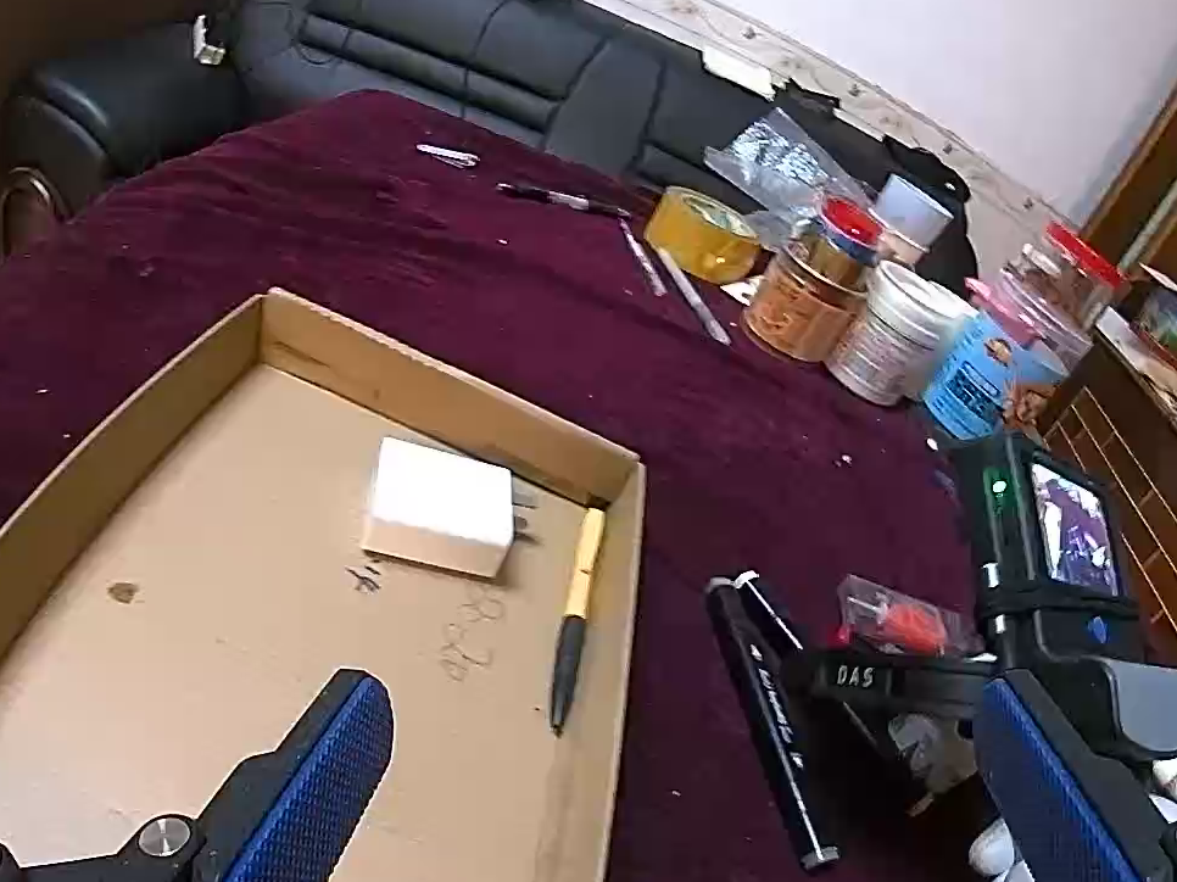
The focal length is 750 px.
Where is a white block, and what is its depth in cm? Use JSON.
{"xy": [438, 506], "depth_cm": 27.2}
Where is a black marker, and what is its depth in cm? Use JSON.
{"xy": [773, 723], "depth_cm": 29.7}
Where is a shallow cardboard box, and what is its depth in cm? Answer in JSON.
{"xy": [63, 503], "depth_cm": 18.5}
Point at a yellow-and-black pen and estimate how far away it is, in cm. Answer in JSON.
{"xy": [578, 613], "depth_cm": 29.5}
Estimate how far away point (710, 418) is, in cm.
47.8
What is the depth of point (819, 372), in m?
0.62
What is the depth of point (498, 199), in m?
0.58
